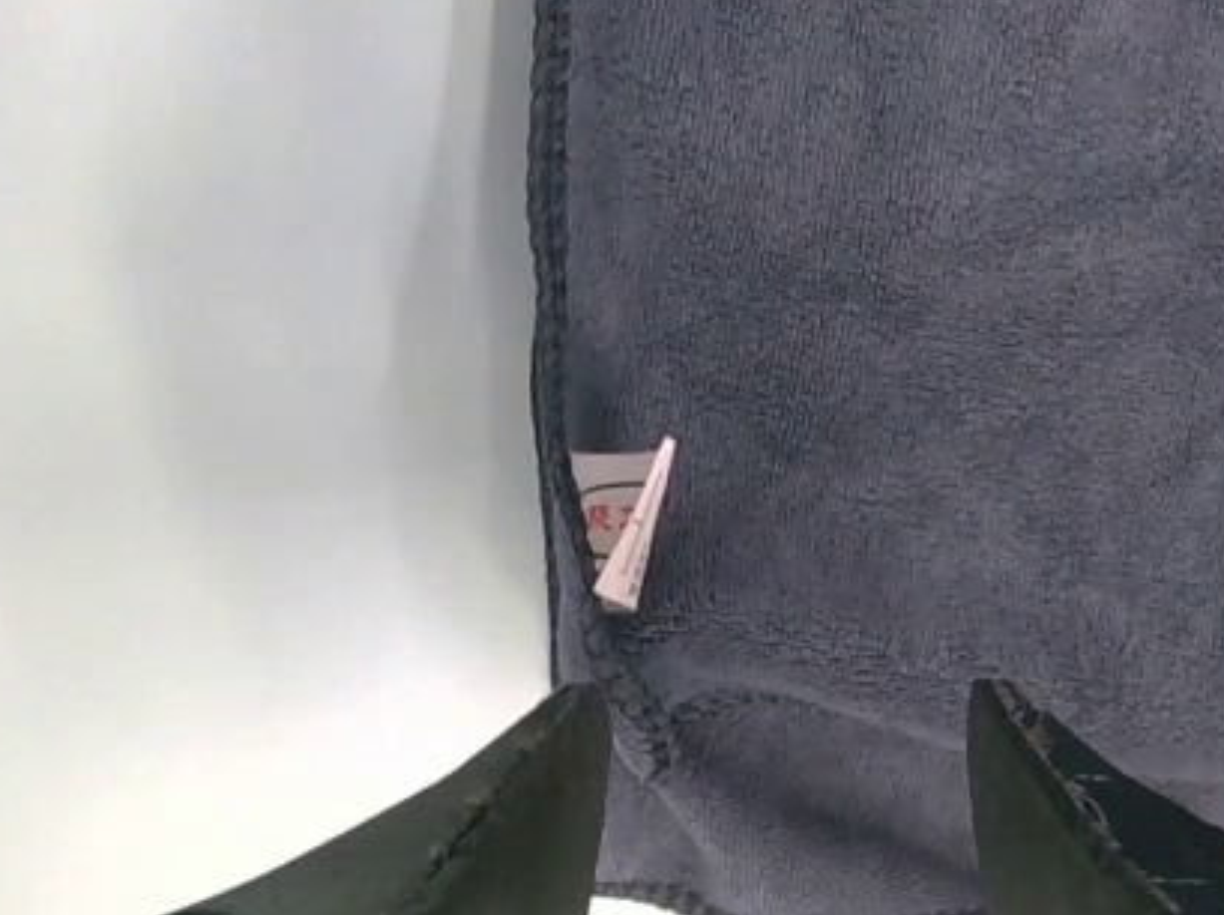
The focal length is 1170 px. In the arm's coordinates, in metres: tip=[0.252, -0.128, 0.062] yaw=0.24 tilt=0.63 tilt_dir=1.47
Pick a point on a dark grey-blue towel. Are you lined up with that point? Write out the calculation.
Dark grey-blue towel: pixel (1162, 276)
Where the gripper would land if lowered vertically: (728, 622)
Offset right in the picture ≈ 0.071 m
Offset up in the picture ≈ 0.051 m
Picture right, in the arm's axes = (cos(yaw), sin(yaw)) = (cos(0.24), sin(0.24)) = (0.971, 0.238)
Picture up, in the arm's axes = (-sin(yaw), cos(yaw)) = (-0.238, 0.971)
Move = offset right · picture right + offset up · picture up = 0.071 · (0.971, 0.238) + 0.051 · (-0.238, 0.971) = (0.057, 0.066) m
Target = tip + move = (0.252, -0.128) + (0.057, 0.066) = (0.309, -0.062) m
Distance to move = √(0.057² + 0.066²) = 0.087 m
Lined up (within 0.02 m)? 0.087 ≥ 0.02, so no
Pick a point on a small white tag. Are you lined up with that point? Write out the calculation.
Small white tag: pixel (617, 587)
Where the gripper would land if lowered vertically: (728, 622)
Offset right in the picture ≈ -0.016 m
Offset up in the picture ≈ 0.009 m
Picture right, in the arm's axes = (cos(yaw), sin(yaw)) = (cos(0.24), sin(0.24)) = (0.971, 0.238)
Picture up, in the arm's axes = (-sin(yaw), cos(yaw)) = (-0.238, 0.971)
Move = offset right · picture right + offset up · picture up = -0.016 · (0.971, 0.238) + 0.009 · (-0.238, 0.971) = (-0.018, 0.005) m
Target = tip + move = (0.252, -0.128) + (-0.018, 0.005) = (0.234, -0.123) m
Distance to move = √((-0.018)² + 0.005²) = 0.019 m
Lined up (within 0.02 m)? 0.019 < 0.02, so yes
